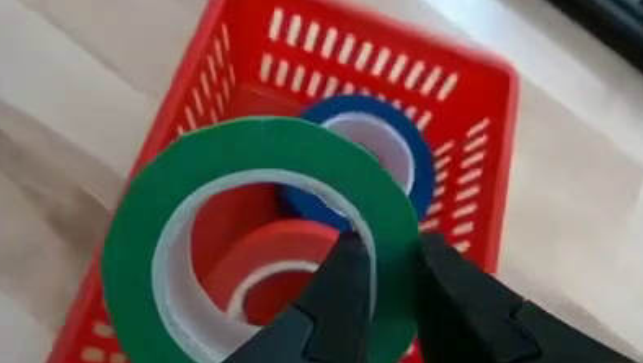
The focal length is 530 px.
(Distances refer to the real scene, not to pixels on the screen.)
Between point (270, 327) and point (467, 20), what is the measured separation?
9.59 inches

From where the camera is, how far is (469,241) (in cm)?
17.6

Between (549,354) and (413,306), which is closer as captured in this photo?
(549,354)

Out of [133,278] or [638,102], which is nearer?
[133,278]

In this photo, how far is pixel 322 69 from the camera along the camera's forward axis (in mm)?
211

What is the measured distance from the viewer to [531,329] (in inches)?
2.64

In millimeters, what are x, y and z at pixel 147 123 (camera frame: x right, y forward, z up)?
(-70, 220, 24)

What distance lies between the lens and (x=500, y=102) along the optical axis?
0.19 metres

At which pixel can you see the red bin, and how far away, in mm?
(459, 110), 206 mm

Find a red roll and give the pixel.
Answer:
[288,255]

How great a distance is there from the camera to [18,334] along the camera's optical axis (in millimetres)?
186

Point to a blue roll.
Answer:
[377, 141]

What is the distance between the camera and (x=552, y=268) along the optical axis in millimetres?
234

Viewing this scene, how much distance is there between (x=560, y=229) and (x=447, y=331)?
0.612 ft

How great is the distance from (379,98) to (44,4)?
0.15 m

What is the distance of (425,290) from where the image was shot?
0.09 meters

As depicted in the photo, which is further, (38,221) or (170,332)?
(38,221)

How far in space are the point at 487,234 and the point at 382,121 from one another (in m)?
0.06

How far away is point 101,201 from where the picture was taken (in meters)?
0.21

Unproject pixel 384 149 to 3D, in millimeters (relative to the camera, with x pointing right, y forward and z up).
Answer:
(26, 217, 13)
